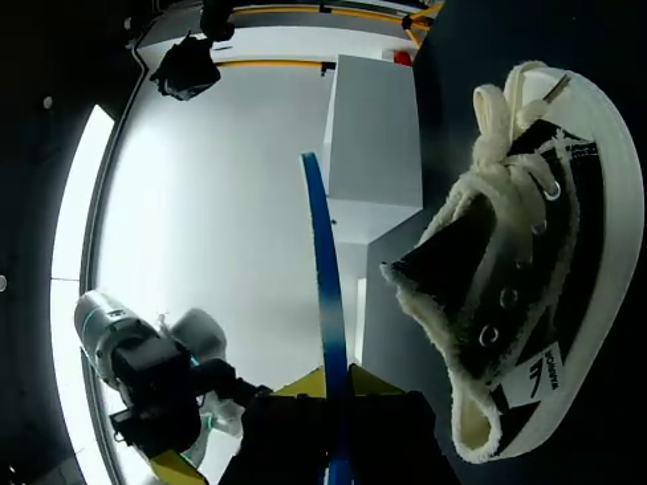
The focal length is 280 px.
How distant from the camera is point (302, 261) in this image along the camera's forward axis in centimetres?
159.9

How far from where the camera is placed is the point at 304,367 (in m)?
1.501

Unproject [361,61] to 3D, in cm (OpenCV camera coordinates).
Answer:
(6.2, -33.0, 42.9)

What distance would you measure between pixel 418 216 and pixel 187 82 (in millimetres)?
1400

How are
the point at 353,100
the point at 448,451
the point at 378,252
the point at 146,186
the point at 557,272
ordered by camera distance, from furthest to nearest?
the point at 146,186
the point at 378,252
the point at 353,100
the point at 448,451
the point at 557,272

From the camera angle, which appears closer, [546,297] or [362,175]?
[546,297]

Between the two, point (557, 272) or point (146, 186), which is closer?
point (557, 272)

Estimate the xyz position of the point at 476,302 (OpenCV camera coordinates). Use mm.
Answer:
(62, 23, 99)

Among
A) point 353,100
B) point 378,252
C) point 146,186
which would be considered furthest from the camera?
point 146,186

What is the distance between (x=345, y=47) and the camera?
1.815m

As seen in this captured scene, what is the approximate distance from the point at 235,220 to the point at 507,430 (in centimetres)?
166.1

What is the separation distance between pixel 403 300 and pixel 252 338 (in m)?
1.559

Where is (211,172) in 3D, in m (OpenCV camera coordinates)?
(-0.720, -0.456, 1.668)

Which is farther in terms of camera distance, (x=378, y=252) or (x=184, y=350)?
(x=378, y=252)

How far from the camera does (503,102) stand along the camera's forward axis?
0.336 feet

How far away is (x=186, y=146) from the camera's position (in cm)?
170.1

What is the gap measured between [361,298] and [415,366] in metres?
1.132

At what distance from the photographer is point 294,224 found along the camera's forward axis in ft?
5.354

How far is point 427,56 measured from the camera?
0.370 m

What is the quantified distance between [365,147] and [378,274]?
12.71 inches

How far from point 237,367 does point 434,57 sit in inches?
65.87

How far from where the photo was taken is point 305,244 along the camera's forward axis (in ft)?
5.307

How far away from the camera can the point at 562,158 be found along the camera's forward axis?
0.087 meters
